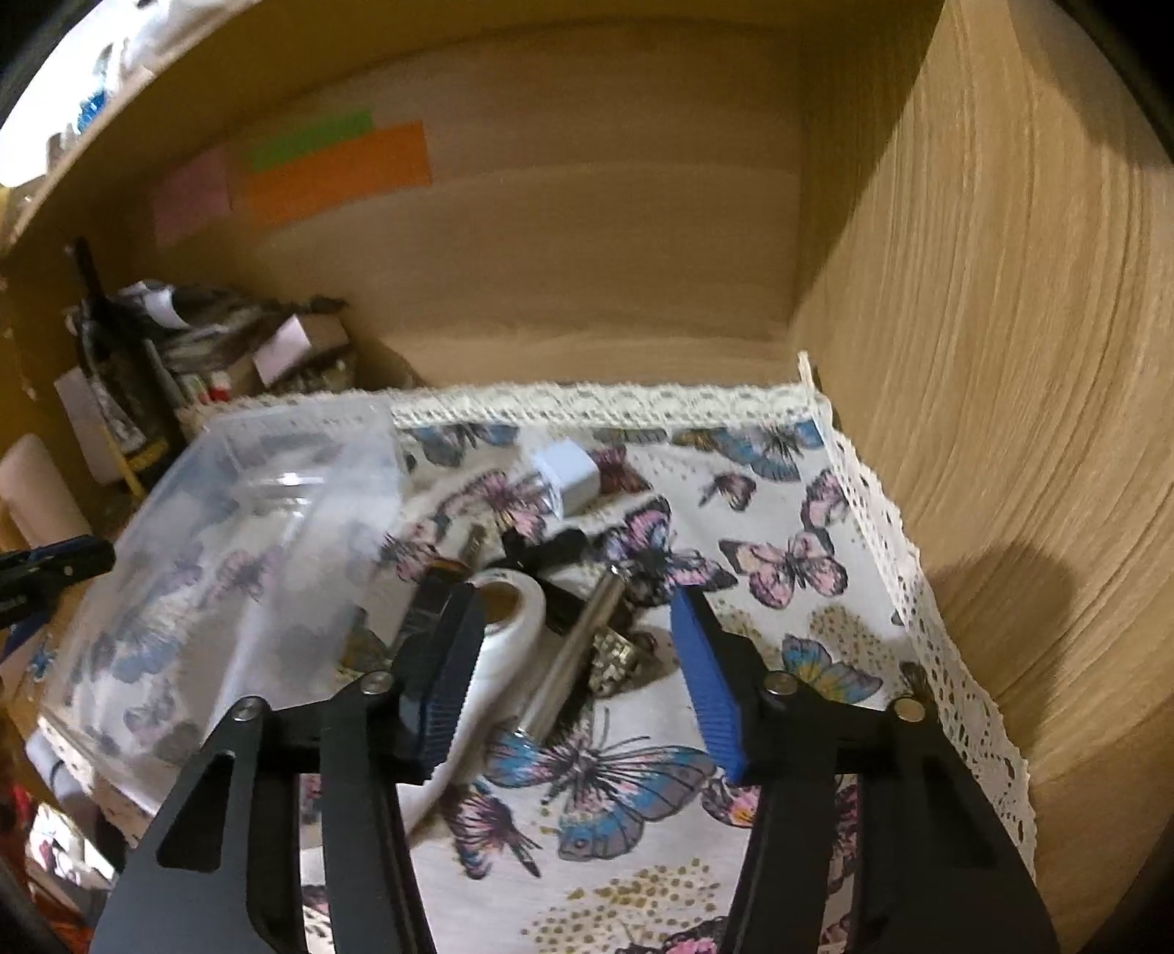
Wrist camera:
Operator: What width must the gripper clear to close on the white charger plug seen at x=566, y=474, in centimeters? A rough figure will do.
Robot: Approximately 3 centimeters.
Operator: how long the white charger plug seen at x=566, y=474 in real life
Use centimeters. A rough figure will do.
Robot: Approximately 5 centimeters.
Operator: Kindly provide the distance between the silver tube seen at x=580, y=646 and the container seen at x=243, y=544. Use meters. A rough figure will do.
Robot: Approximately 0.26 meters.
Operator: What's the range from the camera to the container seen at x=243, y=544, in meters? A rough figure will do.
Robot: Approximately 0.27 meters.
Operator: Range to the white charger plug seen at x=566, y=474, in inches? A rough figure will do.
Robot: Approximately 10 inches.
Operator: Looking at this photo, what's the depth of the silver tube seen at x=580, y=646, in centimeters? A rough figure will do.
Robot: Approximately 20 centimeters.
